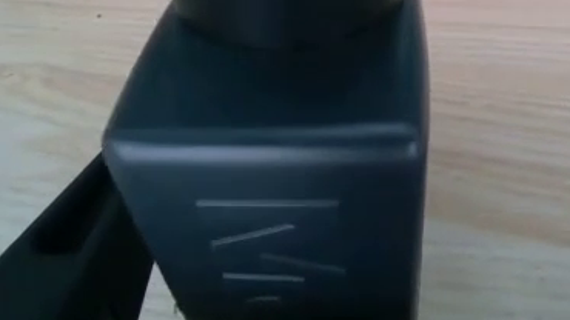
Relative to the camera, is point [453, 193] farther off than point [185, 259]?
yes

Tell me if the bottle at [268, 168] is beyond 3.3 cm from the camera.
yes

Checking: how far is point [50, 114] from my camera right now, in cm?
25 cm

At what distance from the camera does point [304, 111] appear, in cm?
6 cm

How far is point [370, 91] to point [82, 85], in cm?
23 cm

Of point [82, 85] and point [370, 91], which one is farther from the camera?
point [82, 85]

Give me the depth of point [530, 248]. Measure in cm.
16 cm

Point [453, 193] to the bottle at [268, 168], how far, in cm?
14 cm

